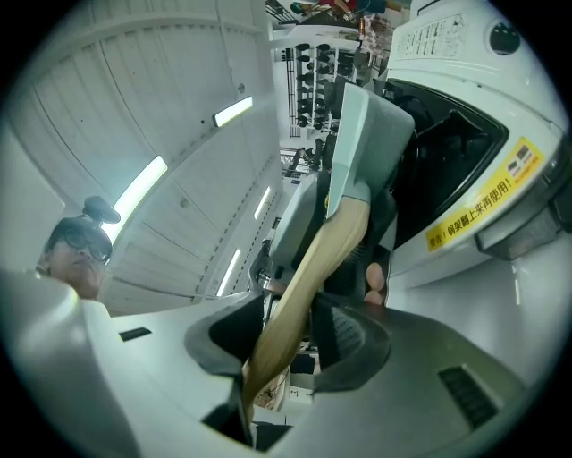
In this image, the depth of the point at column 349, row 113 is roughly 0.6 feet.
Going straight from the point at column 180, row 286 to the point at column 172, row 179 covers 6.0 feet.
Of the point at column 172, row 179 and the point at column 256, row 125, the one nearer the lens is the point at column 172, row 179.
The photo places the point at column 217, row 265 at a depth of 8.8 feet.
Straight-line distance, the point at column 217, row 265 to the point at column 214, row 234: 2.2 feet.
